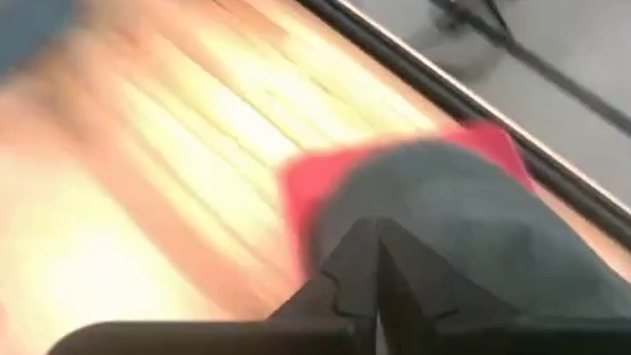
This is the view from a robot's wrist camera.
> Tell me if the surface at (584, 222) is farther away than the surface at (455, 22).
No
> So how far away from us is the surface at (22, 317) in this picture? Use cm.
32.2cm
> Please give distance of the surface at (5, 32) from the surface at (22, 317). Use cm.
24.3cm
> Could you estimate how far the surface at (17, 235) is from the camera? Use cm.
34.4cm
